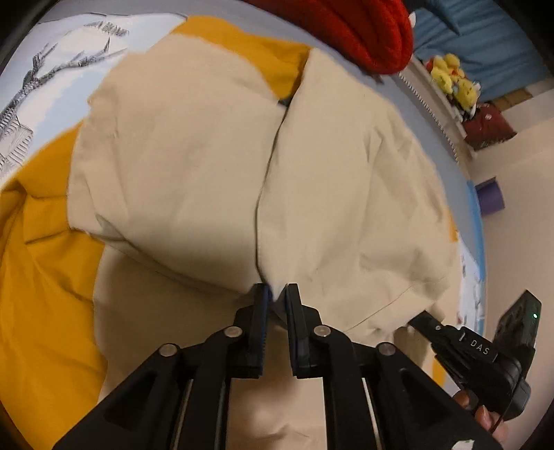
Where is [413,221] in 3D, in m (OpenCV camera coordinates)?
(0.135, -0.013, 0.177)

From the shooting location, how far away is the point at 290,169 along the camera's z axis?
13.3 cm

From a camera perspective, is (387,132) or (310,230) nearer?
(310,230)

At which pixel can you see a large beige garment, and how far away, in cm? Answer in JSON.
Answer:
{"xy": [194, 166], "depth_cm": 10.6}

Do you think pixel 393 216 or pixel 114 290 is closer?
pixel 114 290

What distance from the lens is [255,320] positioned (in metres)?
0.08

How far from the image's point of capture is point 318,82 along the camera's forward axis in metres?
0.16

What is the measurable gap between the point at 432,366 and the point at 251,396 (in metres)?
0.32

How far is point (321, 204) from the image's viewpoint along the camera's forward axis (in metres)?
0.14

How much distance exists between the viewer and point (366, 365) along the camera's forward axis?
0.06 m

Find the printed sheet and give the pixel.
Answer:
(41,86)

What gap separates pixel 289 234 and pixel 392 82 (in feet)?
2.63

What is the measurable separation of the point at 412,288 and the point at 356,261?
83mm

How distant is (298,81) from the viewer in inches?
6.77

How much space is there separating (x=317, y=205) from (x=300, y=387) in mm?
136

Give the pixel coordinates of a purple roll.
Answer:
[489,195]

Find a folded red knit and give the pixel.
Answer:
[364,31]

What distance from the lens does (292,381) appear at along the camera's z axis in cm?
12.8

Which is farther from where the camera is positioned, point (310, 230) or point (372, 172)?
point (372, 172)

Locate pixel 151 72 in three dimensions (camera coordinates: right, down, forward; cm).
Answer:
(-8.8, -11.6, 9.8)

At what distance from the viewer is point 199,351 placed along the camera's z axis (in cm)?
6.7
